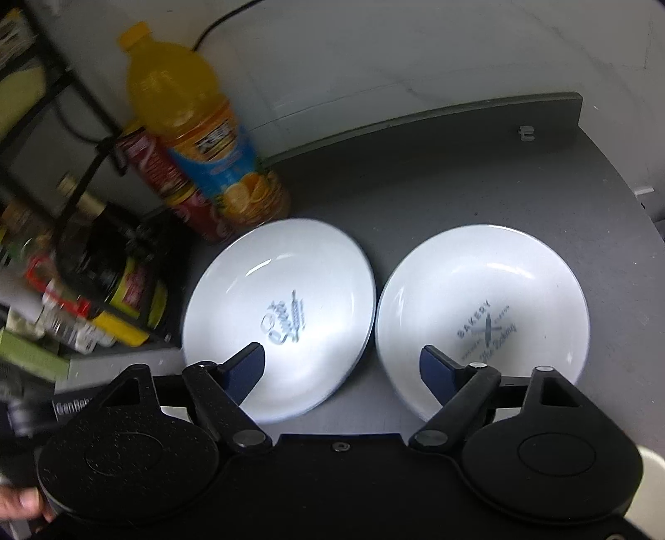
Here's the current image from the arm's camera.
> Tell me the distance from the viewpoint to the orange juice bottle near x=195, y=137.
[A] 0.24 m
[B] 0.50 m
A
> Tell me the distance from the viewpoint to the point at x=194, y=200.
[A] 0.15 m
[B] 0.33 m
B
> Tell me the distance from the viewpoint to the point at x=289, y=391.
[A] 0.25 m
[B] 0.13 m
A
